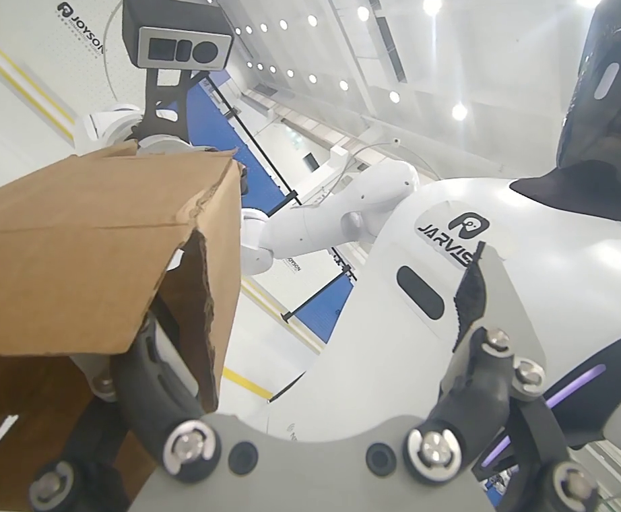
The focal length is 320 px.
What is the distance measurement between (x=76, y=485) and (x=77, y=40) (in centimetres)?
310.2

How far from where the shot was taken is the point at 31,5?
194.7 centimetres

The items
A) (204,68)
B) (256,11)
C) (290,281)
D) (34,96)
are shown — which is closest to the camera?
(204,68)

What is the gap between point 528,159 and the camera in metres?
4.807

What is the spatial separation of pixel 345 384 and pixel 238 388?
203.3 cm

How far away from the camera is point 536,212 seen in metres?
0.286

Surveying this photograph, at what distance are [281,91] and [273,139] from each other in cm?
149.1

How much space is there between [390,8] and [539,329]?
624.6 cm

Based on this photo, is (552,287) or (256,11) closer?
(552,287)

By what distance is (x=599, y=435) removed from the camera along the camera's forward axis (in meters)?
0.257

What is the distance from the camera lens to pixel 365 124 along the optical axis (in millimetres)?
7187

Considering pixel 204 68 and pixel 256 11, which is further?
pixel 256 11

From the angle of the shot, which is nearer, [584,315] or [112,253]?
[112,253]

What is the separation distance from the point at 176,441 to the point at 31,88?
3.214 metres

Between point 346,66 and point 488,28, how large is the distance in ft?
9.360

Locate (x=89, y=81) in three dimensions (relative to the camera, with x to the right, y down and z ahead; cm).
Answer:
(-168.8, -132.7, 230.8)

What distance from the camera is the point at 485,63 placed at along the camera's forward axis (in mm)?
4421

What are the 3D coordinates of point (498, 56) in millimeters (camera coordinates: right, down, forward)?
(2690, -2838, 4224)

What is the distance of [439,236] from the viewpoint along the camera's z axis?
305mm

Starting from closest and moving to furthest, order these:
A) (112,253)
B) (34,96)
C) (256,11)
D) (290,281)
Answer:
1. (112,253)
2. (34,96)
3. (290,281)
4. (256,11)

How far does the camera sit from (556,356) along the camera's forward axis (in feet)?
0.763

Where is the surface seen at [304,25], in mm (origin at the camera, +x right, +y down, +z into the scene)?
(-122, -4680, 6134)

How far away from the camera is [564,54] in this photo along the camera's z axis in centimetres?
362.2
